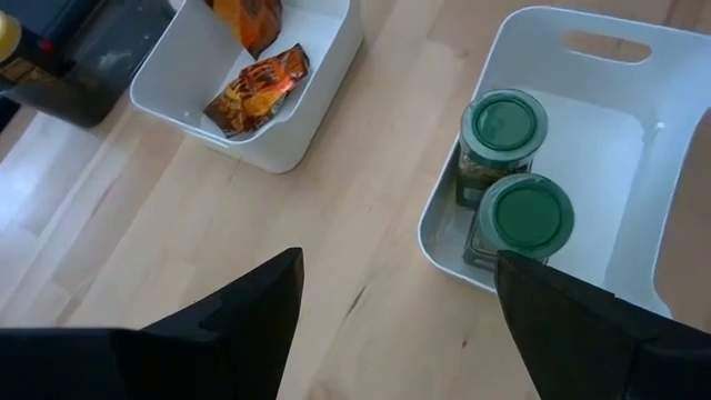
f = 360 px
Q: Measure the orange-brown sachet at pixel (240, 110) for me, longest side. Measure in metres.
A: Approx. 0.107 m.
